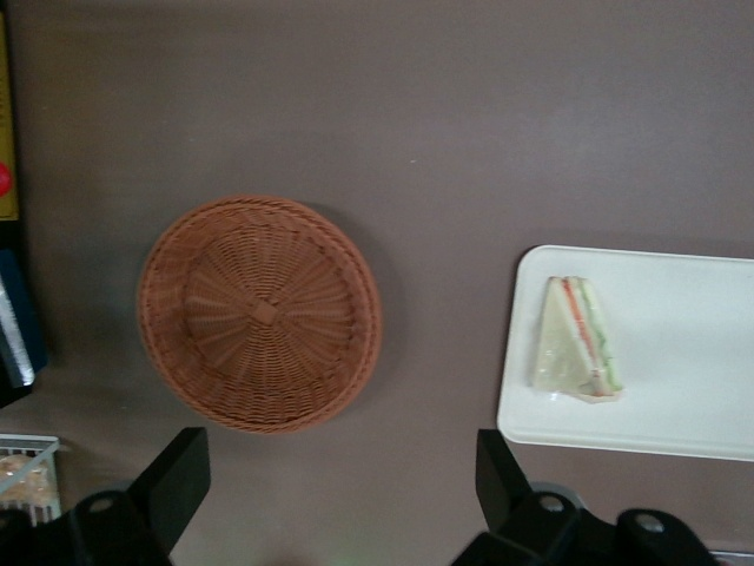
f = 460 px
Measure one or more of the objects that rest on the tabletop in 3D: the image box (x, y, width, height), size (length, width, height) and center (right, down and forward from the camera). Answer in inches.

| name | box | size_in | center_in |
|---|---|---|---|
| brown wicker basket | [138, 196, 244, 237] | [11.2, 11.0, 2.3] | [-5.5, 1.5, 22.1] |

